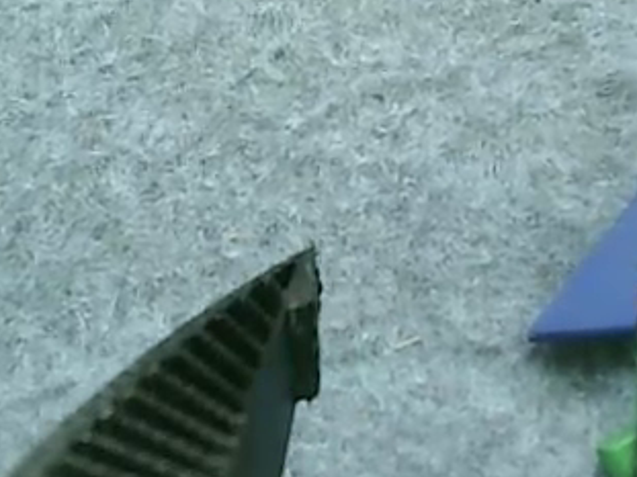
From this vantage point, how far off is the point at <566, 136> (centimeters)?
It's about 15.1 centimeters away.
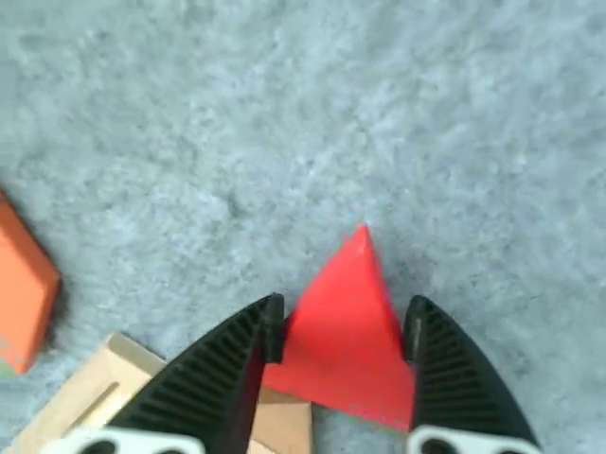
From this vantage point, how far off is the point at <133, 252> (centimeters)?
It's about 12.3 centimeters away.
